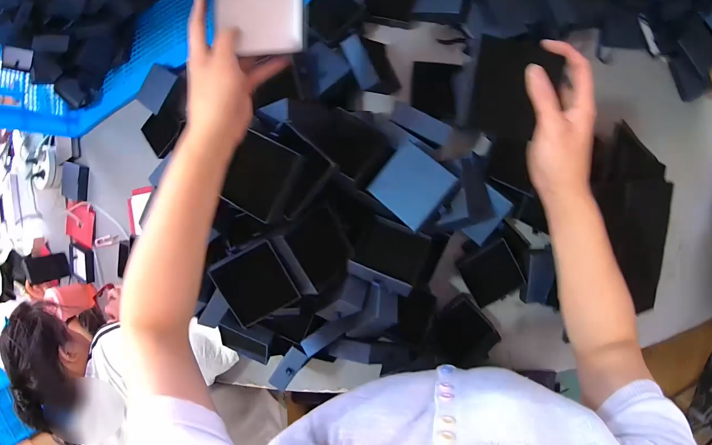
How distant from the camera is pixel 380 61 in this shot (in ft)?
1.75

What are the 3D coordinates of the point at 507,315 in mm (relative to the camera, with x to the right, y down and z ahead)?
(265, 169, 556)

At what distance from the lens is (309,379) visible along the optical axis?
27.18 inches

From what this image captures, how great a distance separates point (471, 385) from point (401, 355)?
23.4cm

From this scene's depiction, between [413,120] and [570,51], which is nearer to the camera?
[570,51]

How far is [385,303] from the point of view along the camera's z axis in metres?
0.43

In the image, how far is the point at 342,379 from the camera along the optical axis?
61.3 centimetres

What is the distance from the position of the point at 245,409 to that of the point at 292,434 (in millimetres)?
577

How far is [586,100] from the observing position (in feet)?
0.77

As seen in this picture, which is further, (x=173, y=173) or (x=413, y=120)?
(x=413, y=120)

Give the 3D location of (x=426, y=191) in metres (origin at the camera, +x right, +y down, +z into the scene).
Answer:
(0.087, -0.038, 0.421)

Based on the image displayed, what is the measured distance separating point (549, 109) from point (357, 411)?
11.46 inches

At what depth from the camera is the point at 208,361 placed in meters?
0.58

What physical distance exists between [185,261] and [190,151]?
100 millimetres

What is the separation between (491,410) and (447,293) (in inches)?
13.70

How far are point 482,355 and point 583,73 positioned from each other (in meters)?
0.48

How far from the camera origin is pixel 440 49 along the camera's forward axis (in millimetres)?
499

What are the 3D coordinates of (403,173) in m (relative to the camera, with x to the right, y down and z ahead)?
(0.061, -0.062, 0.438)

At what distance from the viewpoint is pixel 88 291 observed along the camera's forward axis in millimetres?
715

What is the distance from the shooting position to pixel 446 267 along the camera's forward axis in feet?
1.88
